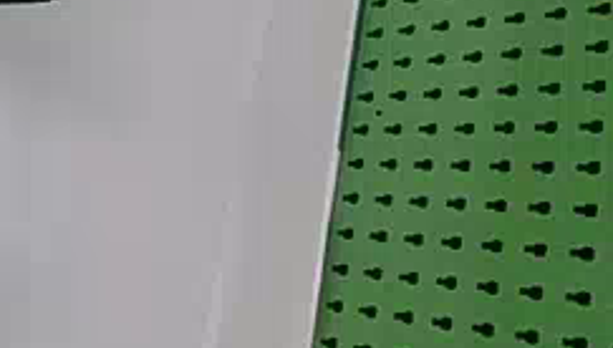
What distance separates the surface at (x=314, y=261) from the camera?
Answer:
Around 75.3 cm.
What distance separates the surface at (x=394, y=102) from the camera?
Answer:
Around 78.7 cm.
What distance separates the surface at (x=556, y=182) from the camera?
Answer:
Around 64.4 cm.
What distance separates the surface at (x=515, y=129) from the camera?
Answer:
Around 68.6 cm.
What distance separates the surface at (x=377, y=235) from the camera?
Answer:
Around 74.7 cm.
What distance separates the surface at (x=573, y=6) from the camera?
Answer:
Around 69.2 cm.
